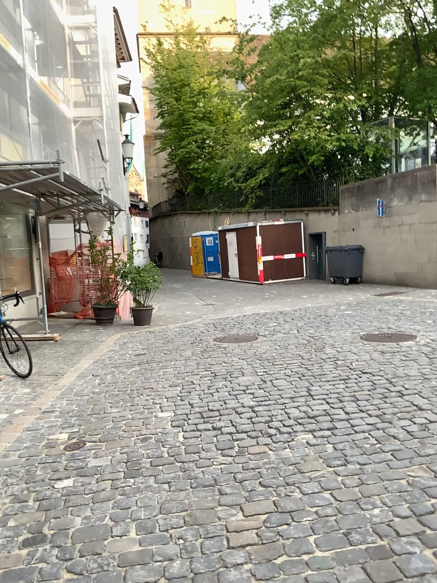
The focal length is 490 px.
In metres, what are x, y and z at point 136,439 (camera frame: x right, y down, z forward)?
(-0.64, 1.15, 3.74)

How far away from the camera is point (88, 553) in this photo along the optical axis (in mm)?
2414

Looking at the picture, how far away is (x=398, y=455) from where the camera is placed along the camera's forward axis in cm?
320

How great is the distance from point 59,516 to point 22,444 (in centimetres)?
122

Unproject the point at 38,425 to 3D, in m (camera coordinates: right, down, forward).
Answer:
(-1.54, 1.16, 4.14)

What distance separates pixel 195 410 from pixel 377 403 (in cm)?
159

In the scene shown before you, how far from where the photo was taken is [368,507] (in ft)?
8.59

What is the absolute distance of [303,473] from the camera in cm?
305

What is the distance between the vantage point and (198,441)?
3.64m

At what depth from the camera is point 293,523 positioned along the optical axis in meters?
2.53

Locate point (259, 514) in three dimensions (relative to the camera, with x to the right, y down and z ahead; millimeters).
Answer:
(217, 1216, 2631)

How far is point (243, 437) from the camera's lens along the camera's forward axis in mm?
3684

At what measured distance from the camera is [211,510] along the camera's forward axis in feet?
8.88

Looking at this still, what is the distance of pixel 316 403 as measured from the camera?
4328 mm
